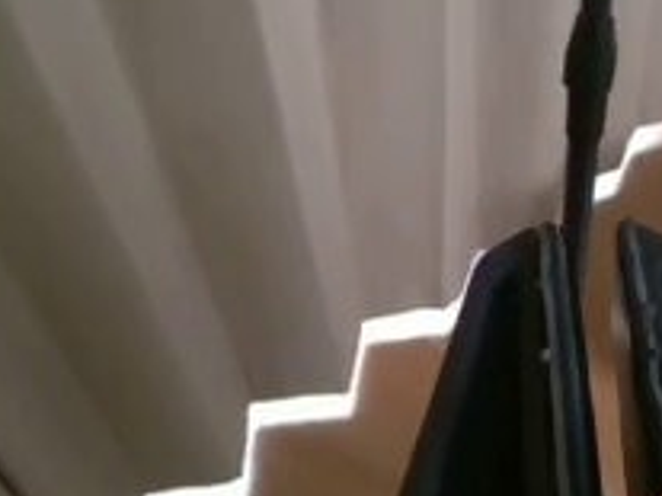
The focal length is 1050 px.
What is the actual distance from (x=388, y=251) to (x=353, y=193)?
0.141m

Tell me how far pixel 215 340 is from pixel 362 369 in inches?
14.53

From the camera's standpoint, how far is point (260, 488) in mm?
1392

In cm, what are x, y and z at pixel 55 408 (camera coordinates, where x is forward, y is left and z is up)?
(106.4, 26.4, -15.9)

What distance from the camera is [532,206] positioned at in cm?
144.3

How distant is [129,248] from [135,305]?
0.078 m

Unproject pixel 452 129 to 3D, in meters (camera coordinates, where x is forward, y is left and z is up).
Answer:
(1.210, -0.143, 0.137)

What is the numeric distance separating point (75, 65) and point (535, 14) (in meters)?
0.562

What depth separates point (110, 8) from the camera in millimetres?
834

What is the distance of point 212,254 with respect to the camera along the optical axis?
3.524ft

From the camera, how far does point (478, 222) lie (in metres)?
1.374

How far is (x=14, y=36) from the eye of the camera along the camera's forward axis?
0.797m

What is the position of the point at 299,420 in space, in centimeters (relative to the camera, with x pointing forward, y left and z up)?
(143.4, 4.0, -23.7)

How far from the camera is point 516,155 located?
133.5 centimetres

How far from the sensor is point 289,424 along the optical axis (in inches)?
56.73

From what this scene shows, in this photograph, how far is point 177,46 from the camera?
0.890 m
